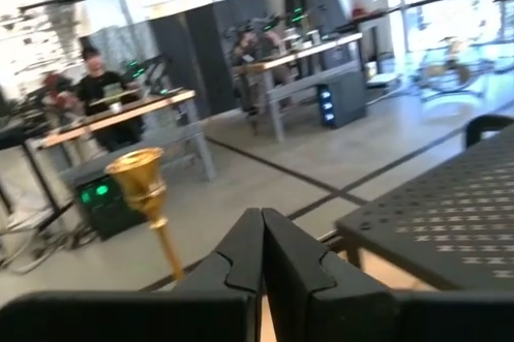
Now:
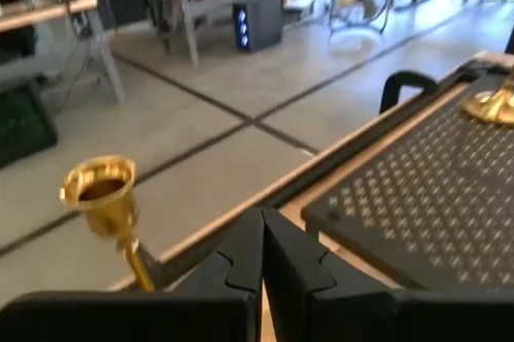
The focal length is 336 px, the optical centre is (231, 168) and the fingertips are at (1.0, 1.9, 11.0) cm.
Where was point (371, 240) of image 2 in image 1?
[421, 254]
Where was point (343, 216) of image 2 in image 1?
[388, 228]
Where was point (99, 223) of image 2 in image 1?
[129, 186]
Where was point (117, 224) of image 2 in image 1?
[143, 188]
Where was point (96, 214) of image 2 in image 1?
[125, 175]
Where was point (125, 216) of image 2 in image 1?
[149, 181]
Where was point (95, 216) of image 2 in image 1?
[124, 177]
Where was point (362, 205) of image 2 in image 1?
[416, 224]
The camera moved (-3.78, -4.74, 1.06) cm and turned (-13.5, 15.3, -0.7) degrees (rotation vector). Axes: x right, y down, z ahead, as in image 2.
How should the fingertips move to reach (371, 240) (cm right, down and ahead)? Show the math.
Same point in image 1: (421, 254)
Lens distortion: small
Corrected for the turn = (421, 254) rotated by (13.5, -15.3, 0.7) degrees = (312, 170)
Shift in y = 170 - 240 = -70 px
Pixels from centre = 170 - 168 = 2 px
Depth = (focal length · move down - pixels from centre · move ahead) / shift = (336 · (-4.74) - 2 · 1.06) / (-70) = (-1592.64 - 2.12) / (-70) = -1594.76 / (-70) = 22.8 cm
Right of the camera = (x - centre x) · depth / focal length = (371 - 231) · 22.8 / 336 = 9.5 cm
Down from the camera = (y - centre y) · depth / focal length = (240 - 168) · 22.8 / 336 = 4.9 cm
From the fingertips = (right, down, depth) - fingertips = (9.5, 4.9, 22.8) - (1.0, 1.9, 11.0) = (8.5, 3.0, 11.8) cm
Between the fingers? no
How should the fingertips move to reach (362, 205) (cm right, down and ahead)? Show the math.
Same point in image 1: (416, 224)
Lens distortion: small
Corrected for the turn = (416, 224) rotated by (13.5, -15.3, 0.7) degrees = (310, 144)
Shift in y = 144 - 205 = -61 px
Pixels from centre = 144 - 168 = -24 px
Depth = (focal length · move down - pixels from centre · move ahead) / shift = (336 · (-4.74) - (-24) · 1.06) / (-61) = (-1592.64 - (-25.44)) / (-61) = -1567.2 / (-61) = 25.7 cm
Right of the camera = (x - centre x) · depth / focal length = (362 - 231) · 25.7 / 336 = 10.0 cm
Down from the camera = (y - centre y) · depth / focal length = (205 - 168) · 25.7 / 336 = 2.8 cm
From the fingertips = (right, down, depth) - fingertips = (10.0, 2.8, 25.7) - (1.0, 1.9, 11.0) = (9.0, 0.9, 14.7) cm
Between the fingers? no
